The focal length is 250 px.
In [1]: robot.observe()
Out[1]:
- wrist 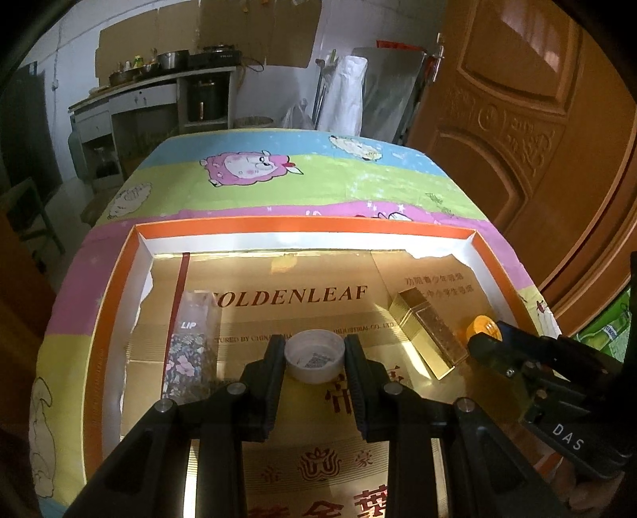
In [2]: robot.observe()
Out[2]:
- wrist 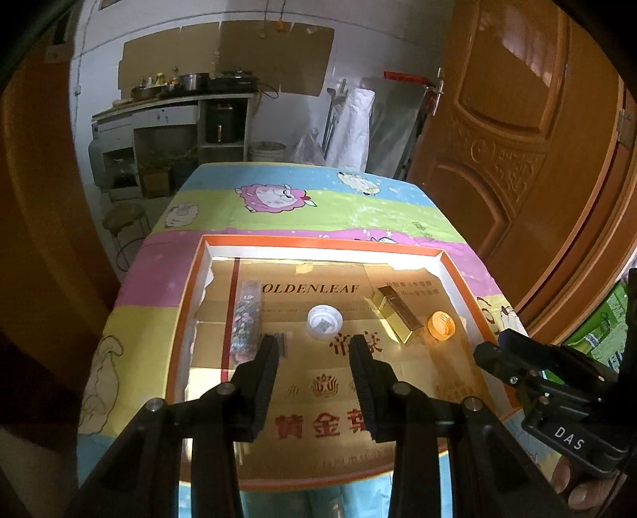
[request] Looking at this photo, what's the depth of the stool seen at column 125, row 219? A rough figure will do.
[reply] 34 inches
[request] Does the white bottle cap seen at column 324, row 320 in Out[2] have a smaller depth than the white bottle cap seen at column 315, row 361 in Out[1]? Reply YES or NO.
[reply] NO
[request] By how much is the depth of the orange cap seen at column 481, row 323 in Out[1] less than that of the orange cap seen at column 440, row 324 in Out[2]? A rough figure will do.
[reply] 3 inches
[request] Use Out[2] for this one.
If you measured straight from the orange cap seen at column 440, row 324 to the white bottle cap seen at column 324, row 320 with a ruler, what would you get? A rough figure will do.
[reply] 5 inches
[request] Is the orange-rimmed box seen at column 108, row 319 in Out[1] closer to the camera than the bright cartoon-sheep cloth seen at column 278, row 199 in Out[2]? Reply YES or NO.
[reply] YES
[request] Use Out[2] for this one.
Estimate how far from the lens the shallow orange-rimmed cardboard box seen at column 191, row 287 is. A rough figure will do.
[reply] 8 inches
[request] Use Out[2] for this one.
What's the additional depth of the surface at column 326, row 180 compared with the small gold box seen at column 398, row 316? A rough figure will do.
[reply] 10 inches
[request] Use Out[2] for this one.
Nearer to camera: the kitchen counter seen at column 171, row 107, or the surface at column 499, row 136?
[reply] the surface at column 499, row 136
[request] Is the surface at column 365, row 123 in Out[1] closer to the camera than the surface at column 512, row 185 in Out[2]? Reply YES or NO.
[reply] NO
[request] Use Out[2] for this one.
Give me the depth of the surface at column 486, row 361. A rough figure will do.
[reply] 5 inches
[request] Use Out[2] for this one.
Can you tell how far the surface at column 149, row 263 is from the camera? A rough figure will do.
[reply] 9 inches
